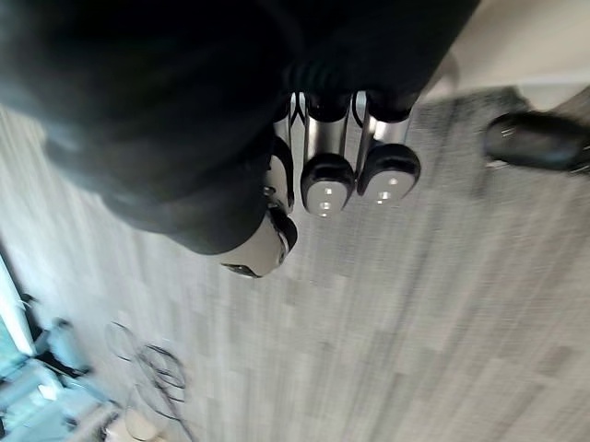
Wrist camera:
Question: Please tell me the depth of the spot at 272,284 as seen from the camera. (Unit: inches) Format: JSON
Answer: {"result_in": 30.3}

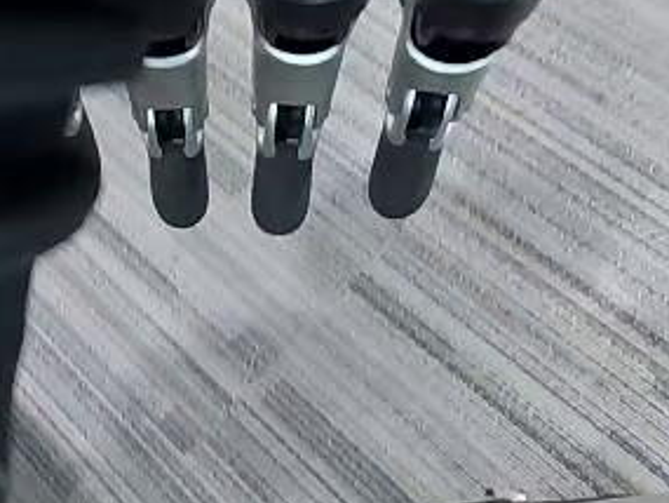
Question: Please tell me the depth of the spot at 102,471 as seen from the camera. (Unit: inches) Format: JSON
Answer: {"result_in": 22.1}

